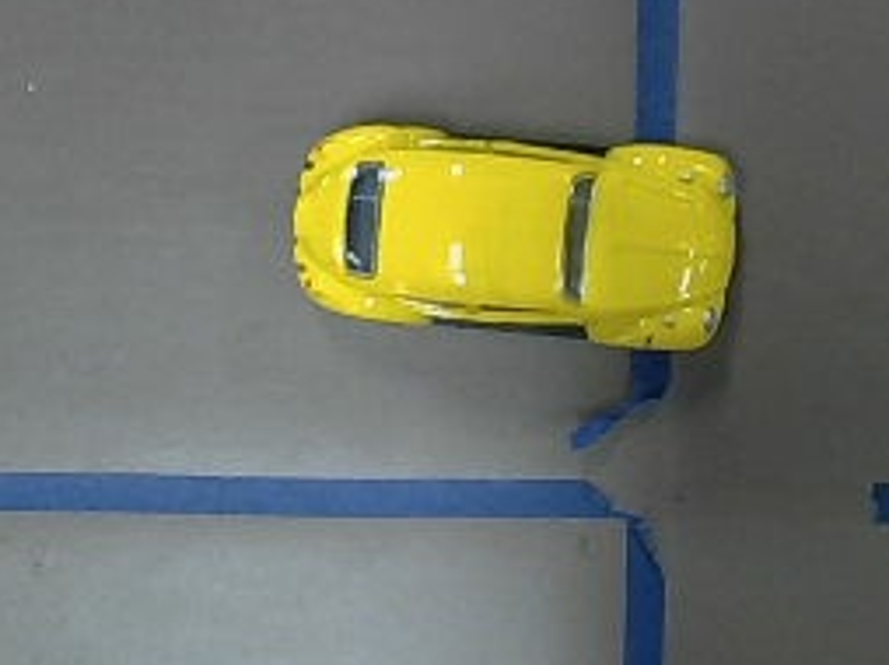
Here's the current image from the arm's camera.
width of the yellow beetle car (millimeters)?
42 mm
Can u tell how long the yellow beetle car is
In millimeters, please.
106 mm
